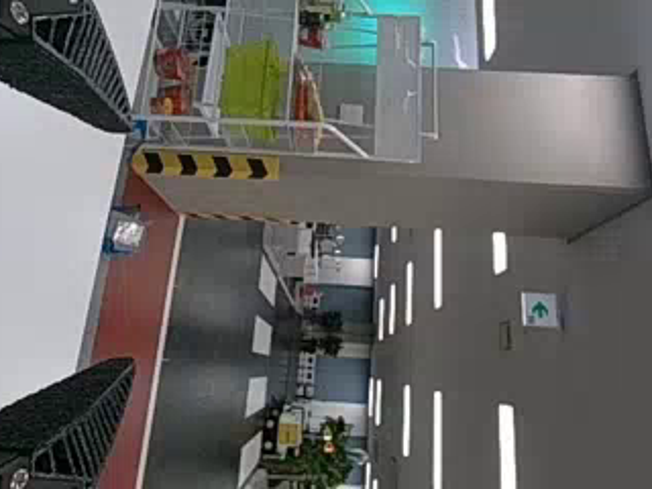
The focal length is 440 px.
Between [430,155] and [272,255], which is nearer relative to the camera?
[430,155]

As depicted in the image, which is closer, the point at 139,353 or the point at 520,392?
the point at 139,353

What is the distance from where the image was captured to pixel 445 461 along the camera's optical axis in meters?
5.595

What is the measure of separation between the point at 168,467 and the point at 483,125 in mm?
3102

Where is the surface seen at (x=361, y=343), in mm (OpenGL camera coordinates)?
(908, -2559, -11521)

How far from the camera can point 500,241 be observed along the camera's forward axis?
14.189 ft

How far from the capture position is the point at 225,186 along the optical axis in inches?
101.15

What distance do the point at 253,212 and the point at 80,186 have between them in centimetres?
243.4

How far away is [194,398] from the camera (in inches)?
148.05

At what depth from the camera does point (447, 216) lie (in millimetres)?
2808

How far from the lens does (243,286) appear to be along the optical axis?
18.304 feet

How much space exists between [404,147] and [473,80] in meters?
0.891

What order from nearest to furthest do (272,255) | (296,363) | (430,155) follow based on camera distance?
(430,155), (272,255), (296,363)

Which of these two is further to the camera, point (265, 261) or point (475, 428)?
point (265, 261)

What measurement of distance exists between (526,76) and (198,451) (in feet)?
12.666

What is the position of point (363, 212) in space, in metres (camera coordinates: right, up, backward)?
(0.237, 0.202, -2.841)

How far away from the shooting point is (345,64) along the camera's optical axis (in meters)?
2.479

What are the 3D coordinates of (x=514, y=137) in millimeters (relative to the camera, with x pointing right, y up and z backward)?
(985, 562, -2344)

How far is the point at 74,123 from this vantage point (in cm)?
50.8

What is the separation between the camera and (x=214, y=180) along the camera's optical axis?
2494 millimetres

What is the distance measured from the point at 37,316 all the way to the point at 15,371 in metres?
0.059

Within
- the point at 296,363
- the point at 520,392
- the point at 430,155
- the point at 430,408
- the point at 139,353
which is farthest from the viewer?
the point at 296,363

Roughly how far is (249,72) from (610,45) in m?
2.385
